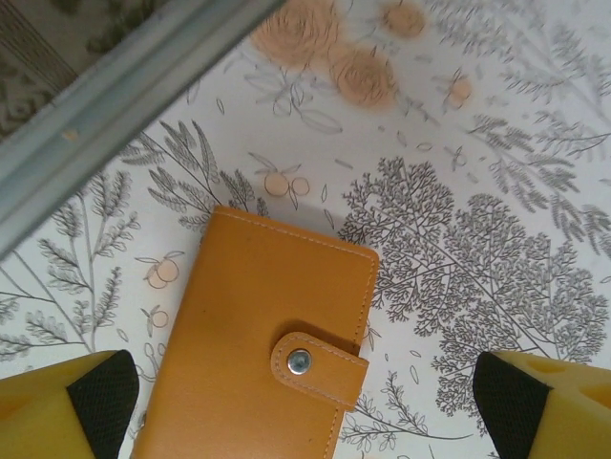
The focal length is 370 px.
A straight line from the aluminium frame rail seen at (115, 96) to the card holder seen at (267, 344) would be 4.9 inches long.
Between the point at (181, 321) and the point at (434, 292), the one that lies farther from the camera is the point at (434, 292).
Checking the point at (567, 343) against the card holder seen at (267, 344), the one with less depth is the card holder seen at (267, 344).
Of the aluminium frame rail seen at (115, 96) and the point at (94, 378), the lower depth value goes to the point at (94, 378).
